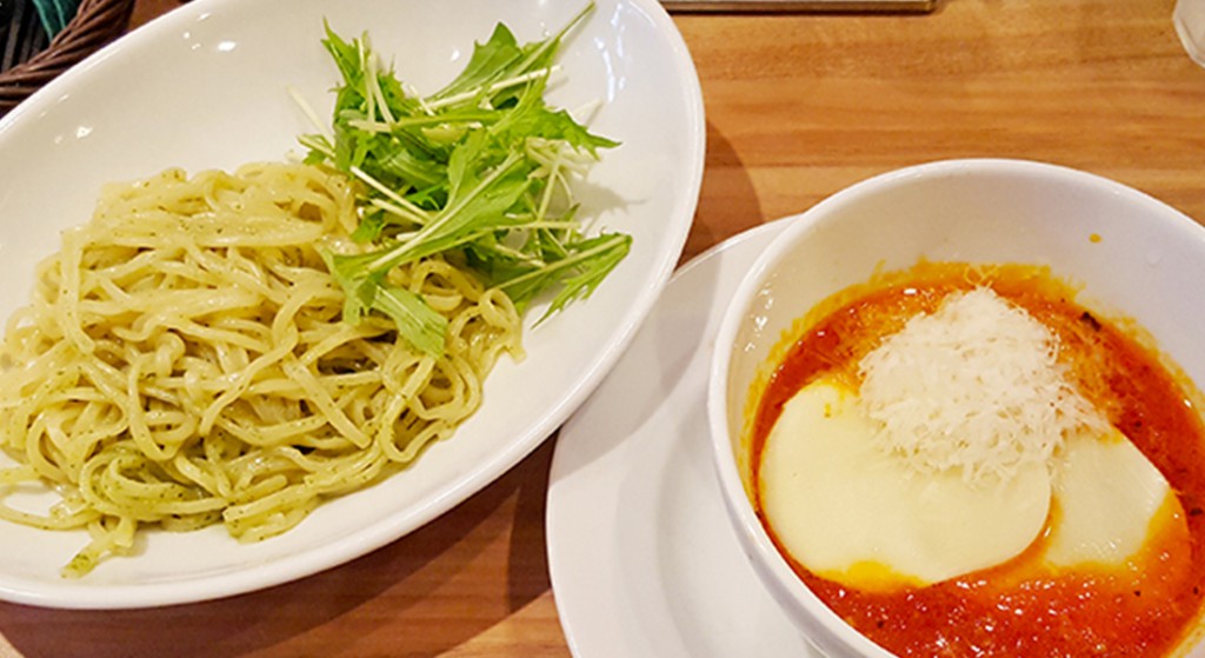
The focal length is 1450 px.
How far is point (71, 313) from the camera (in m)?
0.41
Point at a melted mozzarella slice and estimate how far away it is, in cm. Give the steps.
Location: (884, 500)
Opposite edges: (760, 462), (1027, 544)
Span in pixels = sqrt((1027 - 760)^2 + (544 - 462)^2) = 279 px
Physical span: about 6.5 cm
Distance from the camera = focal length * physical span / span in pixels = 1450 * 6.5 / 279 = 33.8 cm
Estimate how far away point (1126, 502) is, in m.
0.34
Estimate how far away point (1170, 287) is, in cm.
35.5
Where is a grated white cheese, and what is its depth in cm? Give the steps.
Location: (971, 390)
Opposite edges: (863, 380), (1092, 406)
Span in pixels = sqrt((1092 - 863)^2 + (406 - 380)^2) = 230 px
Physical span: about 5.4 cm
Distance from the camera = focal length * physical span / span in pixels = 1450 * 5.4 / 230 = 34.0 cm
